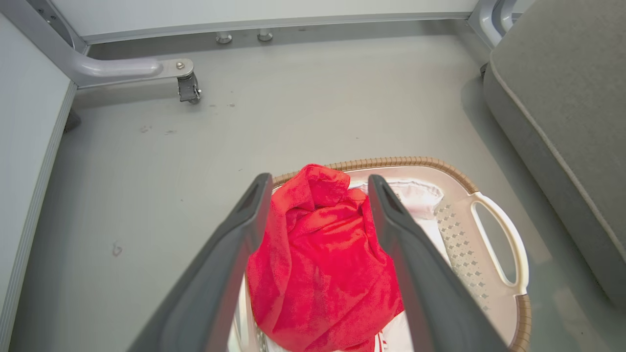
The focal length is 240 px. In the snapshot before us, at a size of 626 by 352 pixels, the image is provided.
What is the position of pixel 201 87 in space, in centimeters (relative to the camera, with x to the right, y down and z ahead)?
(-25.3, -17.9, 53.0)

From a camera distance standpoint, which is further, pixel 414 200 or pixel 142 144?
pixel 142 144

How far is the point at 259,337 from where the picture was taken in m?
0.243

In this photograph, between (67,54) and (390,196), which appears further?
(67,54)

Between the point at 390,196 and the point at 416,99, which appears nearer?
the point at 390,196

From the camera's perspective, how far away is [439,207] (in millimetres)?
341

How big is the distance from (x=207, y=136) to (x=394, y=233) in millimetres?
471

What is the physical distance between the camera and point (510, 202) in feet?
1.510

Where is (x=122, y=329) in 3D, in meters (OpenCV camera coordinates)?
(-0.275, 0.233, 0.321)

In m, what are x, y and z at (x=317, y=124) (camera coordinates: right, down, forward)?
(0.006, -0.090, 0.507)

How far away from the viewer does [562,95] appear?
351 mm

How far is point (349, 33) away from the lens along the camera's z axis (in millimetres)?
657

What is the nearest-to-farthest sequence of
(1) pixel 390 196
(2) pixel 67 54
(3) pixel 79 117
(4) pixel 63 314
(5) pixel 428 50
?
(1) pixel 390 196, (4) pixel 63 314, (2) pixel 67 54, (3) pixel 79 117, (5) pixel 428 50

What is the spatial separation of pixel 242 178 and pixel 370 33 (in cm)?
53.8

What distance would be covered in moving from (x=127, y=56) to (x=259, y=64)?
0.314 meters

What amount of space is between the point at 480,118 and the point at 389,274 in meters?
0.465

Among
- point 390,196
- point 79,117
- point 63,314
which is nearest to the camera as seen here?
point 390,196

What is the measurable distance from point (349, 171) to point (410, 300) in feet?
0.773

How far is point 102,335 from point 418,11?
2.927ft

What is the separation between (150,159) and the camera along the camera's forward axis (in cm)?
44.3

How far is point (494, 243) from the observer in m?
0.420

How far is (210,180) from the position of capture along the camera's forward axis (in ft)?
1.421

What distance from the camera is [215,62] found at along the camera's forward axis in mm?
567
